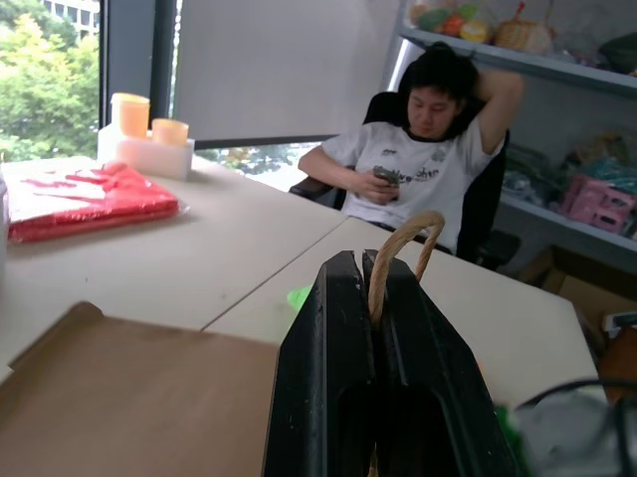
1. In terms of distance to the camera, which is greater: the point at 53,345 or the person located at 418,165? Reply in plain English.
Of the point at 53,345 and the person located at 418,165, the more distant from the viewpoint is the person located at 418,165.
